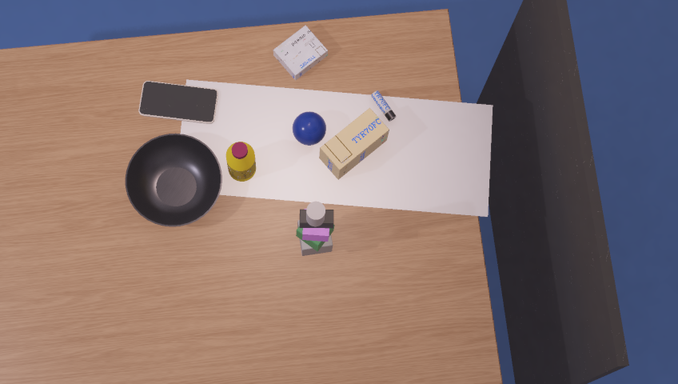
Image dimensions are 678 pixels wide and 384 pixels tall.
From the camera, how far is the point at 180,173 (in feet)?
7.915

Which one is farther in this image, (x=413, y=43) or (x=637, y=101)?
(x=637, y=101)

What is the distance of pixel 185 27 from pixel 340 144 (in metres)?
1.040

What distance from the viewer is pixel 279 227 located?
2.397 m

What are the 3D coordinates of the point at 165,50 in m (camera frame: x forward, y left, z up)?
(2.481, 0.352, 0.286)

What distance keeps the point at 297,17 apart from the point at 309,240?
1.145 m

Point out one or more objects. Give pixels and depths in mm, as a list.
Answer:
- box [353,143]: 2369 mm
- cylinder [315,214]: 2151 mm

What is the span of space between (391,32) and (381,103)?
16.3cm

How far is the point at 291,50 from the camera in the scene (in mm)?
2458

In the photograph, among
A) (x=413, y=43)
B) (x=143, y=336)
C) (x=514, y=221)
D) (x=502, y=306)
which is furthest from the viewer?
(x=502, y=306)

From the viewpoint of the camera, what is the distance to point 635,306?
311.4 cm

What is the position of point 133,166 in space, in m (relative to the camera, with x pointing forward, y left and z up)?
(2.371, 0.397, 0.049)

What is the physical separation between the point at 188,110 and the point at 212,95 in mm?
57

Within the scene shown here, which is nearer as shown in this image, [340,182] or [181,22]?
[340,182]

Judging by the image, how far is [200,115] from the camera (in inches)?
96.05

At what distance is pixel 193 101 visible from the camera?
244.7 cm

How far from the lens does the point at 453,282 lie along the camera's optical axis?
2383 millimetres

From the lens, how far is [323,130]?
2.398 m
